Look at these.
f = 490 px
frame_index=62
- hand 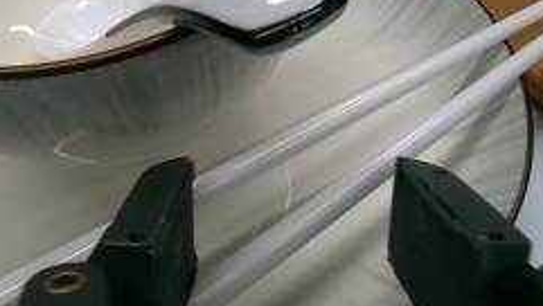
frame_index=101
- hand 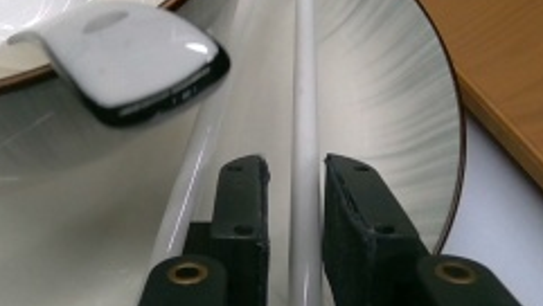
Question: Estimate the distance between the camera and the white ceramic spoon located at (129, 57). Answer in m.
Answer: I'd estimate 0.057 metres.

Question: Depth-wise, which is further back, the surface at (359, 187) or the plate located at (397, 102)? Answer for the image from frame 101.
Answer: the plate located at (397, 102)

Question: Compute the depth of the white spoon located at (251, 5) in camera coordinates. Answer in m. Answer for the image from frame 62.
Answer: Depth: 0.066 metres.

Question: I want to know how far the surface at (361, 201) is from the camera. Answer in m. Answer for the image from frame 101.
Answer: 0.084 metres or so.

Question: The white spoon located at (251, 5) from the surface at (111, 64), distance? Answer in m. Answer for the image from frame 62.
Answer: They're about 0.031 metres apart.

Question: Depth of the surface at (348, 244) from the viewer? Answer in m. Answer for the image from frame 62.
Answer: It's 0.132 metres away.

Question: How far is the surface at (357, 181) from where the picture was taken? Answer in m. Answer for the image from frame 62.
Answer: I'd say 0.139 metres.

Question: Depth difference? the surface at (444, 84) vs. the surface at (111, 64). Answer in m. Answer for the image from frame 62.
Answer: Around 0.072 metres, I think.

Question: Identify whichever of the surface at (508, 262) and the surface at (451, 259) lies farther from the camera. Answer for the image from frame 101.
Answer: the surface at (508, 262)

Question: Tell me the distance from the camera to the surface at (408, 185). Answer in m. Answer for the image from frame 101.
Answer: It's about 0.129 metres away.

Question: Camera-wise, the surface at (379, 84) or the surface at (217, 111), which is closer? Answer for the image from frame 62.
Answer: The surface at (217, 111) is closest.

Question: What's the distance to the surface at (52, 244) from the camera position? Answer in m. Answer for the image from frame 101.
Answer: Its depth is about 0.128 metres.

